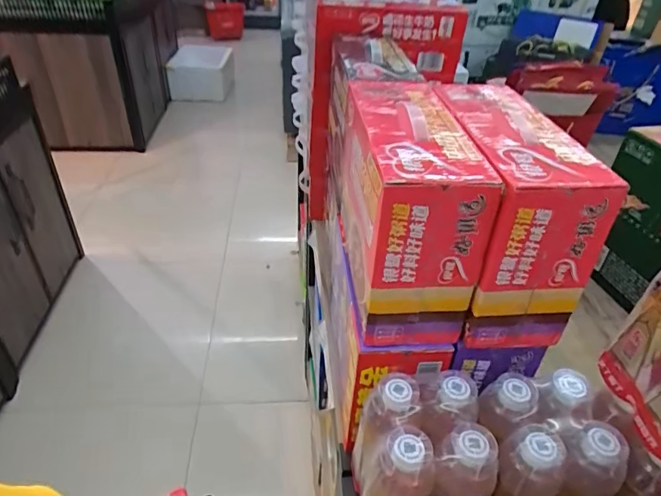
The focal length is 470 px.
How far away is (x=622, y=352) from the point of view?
0.496 m

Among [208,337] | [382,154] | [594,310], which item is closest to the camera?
[382,154]

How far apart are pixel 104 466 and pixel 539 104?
1.944 metres

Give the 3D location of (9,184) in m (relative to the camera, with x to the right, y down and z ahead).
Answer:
(-1.360, -0.271, 1.990)

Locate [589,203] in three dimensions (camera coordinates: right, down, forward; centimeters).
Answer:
(23.4, -4.0, 42.4)

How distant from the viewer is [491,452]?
451 mm

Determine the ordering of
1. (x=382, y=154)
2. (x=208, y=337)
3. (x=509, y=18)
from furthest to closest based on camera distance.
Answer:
(x=208, y=337), (x=509, y=18), (x=382, y=154)

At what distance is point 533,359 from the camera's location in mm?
556

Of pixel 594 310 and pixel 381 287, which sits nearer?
pixel 381 287

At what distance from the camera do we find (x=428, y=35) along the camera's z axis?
91.0 cm

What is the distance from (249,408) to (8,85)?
5.424ft

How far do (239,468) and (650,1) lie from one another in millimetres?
2815

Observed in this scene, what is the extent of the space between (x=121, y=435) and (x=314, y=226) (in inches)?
52.04

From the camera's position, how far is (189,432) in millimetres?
1861

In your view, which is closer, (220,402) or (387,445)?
(387,445)

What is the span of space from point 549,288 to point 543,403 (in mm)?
151

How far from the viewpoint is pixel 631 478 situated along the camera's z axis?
0.479 metres

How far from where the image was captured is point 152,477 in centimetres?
180.8

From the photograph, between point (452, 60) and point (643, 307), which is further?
point (452, 60)

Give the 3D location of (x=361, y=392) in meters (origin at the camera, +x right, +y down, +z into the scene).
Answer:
(0.037, 0.172, 0.560)

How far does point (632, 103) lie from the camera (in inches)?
67.78

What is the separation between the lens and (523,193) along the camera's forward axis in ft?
1.344

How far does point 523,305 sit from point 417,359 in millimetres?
129
